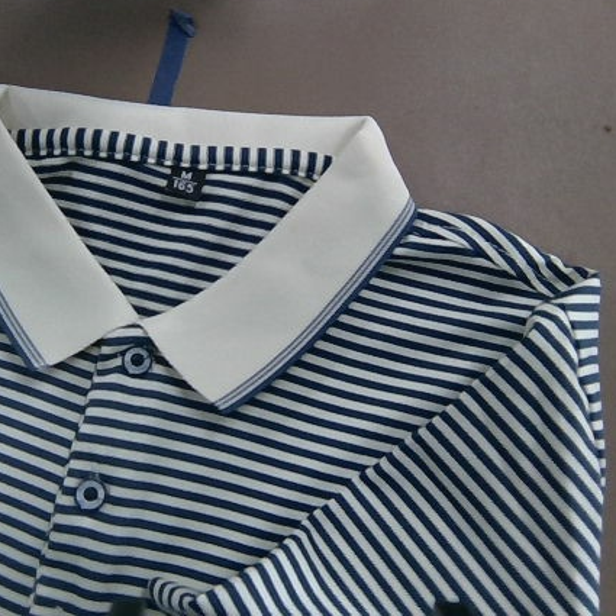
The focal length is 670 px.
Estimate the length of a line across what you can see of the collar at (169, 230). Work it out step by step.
True size ≈ 10.2 cm
Opposite edges: (159, 351), (181, 108)
Size in pixels = √((181 - 159)² + (351 - 108)²) = 244 px
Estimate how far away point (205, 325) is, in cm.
25.6
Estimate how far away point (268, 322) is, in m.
0.26
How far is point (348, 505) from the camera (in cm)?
23.9
